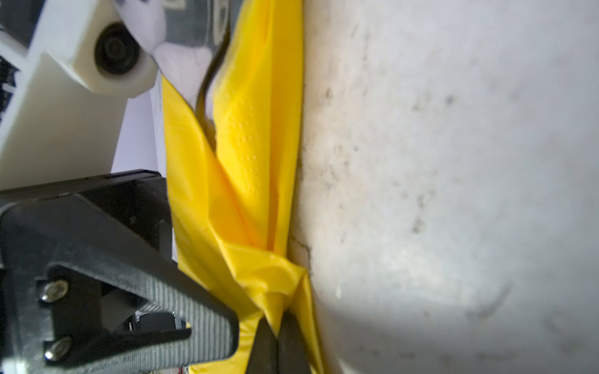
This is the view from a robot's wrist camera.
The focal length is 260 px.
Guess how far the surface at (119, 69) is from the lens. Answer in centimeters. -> 9.8 cm.
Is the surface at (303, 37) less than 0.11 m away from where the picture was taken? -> Yes.
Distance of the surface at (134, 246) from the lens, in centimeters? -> 8.3 cm.
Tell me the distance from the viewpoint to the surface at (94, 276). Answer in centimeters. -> 7.7 cm.
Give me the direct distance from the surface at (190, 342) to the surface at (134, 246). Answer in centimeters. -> 3.5 cm.
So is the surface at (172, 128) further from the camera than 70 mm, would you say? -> Yes.
